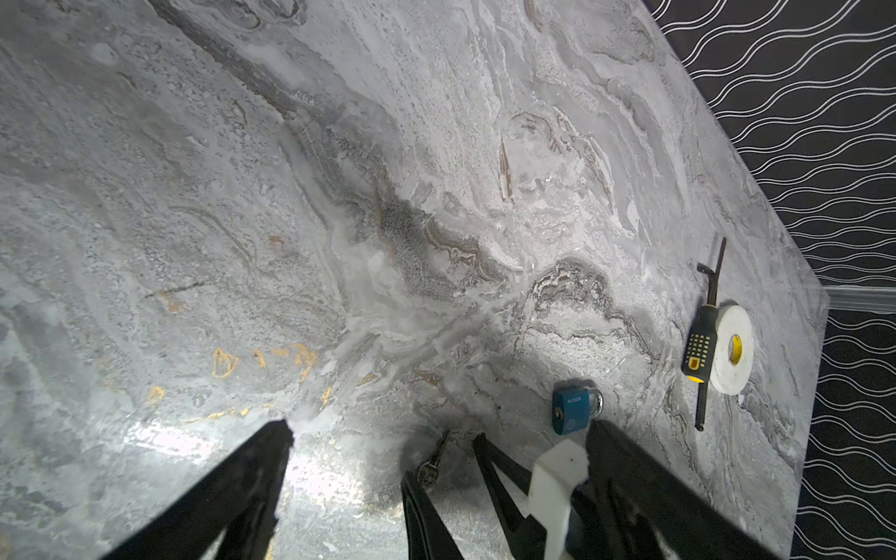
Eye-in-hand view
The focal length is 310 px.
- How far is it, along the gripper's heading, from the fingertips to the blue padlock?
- Approximately 15 cm.
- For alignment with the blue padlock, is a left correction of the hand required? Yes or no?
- No.
